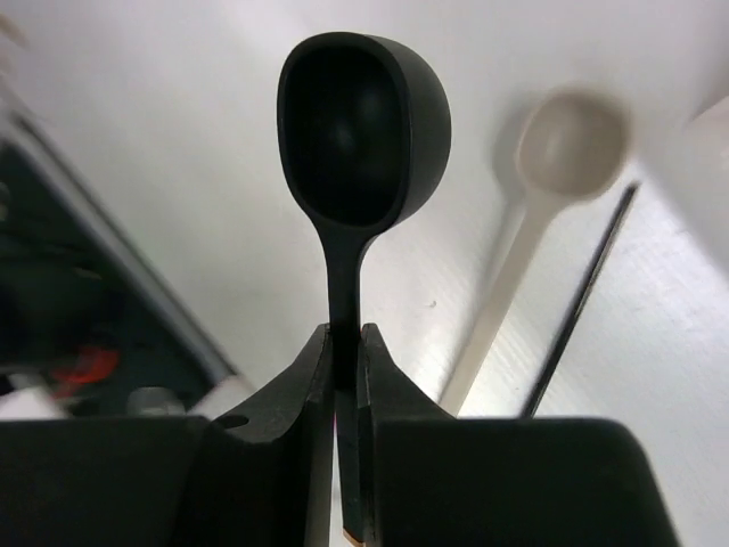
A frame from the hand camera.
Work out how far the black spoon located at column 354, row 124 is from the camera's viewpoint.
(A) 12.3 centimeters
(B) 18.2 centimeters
(A)

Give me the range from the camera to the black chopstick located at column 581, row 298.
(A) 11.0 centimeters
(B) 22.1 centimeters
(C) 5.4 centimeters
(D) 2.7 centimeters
(B)

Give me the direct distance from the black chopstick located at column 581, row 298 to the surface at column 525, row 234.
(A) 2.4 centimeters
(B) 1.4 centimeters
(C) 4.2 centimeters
(C)

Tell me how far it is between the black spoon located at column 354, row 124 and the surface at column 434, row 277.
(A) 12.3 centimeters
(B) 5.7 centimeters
(A)

